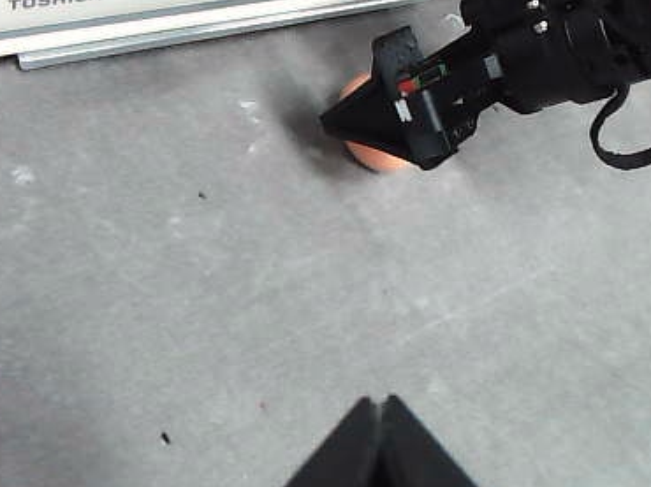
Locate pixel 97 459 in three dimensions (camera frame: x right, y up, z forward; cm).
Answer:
(-8.8, -8.4, 32.1)

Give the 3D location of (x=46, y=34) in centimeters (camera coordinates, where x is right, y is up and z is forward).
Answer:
(-12.9, 9.8, 38.1)

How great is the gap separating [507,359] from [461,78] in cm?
14.8

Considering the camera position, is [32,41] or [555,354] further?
[555,354]

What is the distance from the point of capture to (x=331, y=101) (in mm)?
470

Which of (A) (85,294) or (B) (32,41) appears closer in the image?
(A) (85,294)

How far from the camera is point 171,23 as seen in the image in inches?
16.39

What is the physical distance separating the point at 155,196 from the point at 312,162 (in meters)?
0.090

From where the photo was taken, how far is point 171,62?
0.443 meters

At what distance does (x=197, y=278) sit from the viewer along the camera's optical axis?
378 mm

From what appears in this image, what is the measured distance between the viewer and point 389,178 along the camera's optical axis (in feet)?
1.489

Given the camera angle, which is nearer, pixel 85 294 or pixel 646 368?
pixel 85 294

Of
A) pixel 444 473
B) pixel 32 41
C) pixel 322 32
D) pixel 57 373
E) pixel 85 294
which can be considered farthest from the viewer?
pixel 322 32

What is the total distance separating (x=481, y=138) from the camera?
498 millimetres

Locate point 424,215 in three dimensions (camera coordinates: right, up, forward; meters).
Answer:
(0.056, 0.016, 0.448)

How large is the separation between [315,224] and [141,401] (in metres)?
0.130

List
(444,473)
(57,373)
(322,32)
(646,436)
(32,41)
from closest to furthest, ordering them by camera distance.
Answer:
1. (444,473)
2. (57,373)
3. (32,41)
4. (646,436)
5. (322,32)

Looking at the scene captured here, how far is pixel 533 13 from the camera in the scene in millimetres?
348

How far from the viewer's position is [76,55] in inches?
15.79

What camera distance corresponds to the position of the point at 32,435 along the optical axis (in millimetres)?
318

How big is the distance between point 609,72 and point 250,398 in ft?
0.694

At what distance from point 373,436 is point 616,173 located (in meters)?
0.469

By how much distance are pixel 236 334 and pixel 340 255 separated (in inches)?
2.92
